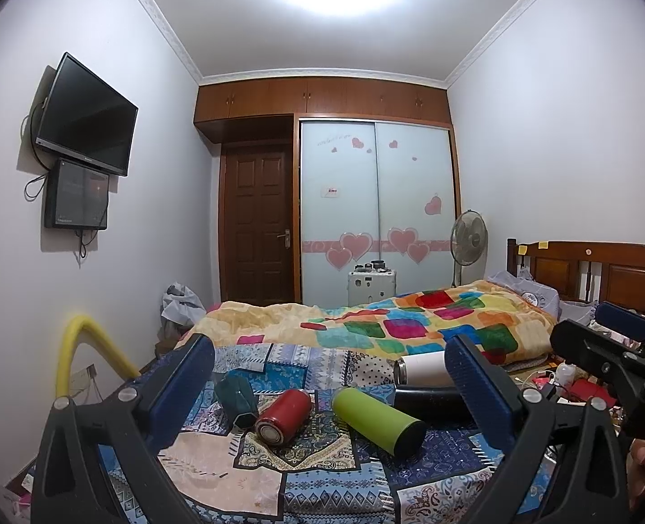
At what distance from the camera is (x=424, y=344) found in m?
0.890

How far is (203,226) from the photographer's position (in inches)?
108.40

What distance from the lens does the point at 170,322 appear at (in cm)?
175.3

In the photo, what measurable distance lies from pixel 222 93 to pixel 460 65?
7.577 ft

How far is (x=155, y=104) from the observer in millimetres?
1508

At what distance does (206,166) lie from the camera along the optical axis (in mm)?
2732

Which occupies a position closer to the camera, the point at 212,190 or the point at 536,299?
the point at 536,299

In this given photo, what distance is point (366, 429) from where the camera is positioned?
35.6 cm

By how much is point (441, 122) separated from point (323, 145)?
1229 mm

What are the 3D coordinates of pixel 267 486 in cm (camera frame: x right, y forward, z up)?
(-7.0, 25.7, -28.2)

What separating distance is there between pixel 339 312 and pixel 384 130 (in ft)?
6.020

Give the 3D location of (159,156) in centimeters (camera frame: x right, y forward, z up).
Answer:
(-123.5, 172.0, 79.0)

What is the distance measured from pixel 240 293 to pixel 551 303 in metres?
2.871

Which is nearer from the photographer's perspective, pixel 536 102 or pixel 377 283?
pixel 536 102

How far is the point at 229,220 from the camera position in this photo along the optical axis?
2968 mm

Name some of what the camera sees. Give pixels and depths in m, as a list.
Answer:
- wardrobe (375, 210): 2.404 m
- patchwork cloth (321, 485): 0.266 m
- red cup (285, 417): 0.374 m
- dark teal cup (235, 399): 0.418 m
- green cup (377, 421): 0.348 m
- white cup (420, 367): 0.488 m

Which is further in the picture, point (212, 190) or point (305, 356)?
point (212, 190)

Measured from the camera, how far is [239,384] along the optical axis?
451 millimetres
